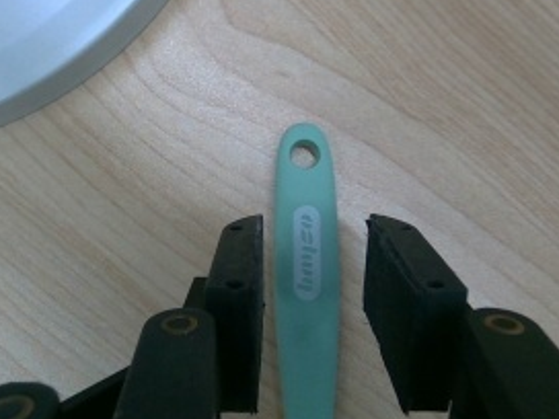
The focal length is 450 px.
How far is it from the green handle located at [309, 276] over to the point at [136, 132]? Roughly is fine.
Approximately 6 centimeters

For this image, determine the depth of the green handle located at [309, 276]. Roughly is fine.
Approximately 12 centimeters

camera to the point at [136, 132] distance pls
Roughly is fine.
Approximately 12 centimeters

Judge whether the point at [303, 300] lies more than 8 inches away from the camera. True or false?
False

